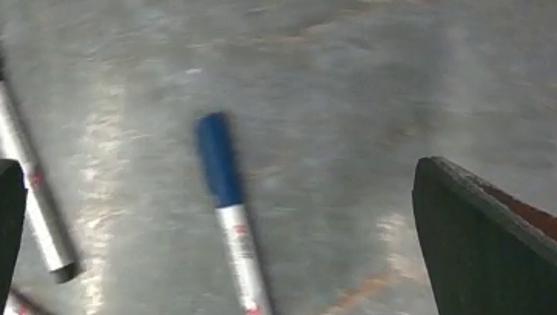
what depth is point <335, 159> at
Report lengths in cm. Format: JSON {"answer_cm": 30.2}
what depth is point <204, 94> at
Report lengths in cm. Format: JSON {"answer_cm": 30.5}
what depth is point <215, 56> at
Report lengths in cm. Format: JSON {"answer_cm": 30.3}
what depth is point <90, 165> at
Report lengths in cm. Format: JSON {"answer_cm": 31.3}
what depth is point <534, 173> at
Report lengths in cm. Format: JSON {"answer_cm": 29.5}
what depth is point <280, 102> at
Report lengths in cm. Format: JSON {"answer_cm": 30.2}
